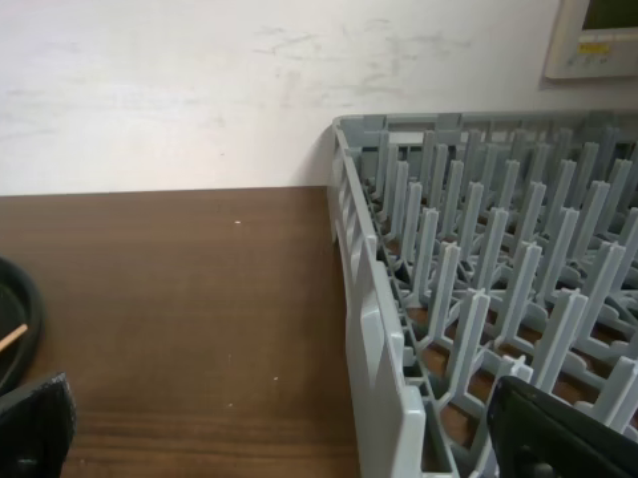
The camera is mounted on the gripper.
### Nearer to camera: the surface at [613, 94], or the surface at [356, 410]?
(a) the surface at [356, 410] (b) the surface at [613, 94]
(a) the surface at [356, 410]

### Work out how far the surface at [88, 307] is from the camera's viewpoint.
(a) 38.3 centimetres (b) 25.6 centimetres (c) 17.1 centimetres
(a) 38.3 centimetres

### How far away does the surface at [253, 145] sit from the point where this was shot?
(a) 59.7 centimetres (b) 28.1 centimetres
(a) 59.7 centimetres

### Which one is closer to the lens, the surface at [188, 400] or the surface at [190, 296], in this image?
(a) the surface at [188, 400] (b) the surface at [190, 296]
(a) the surface at [188, 400]

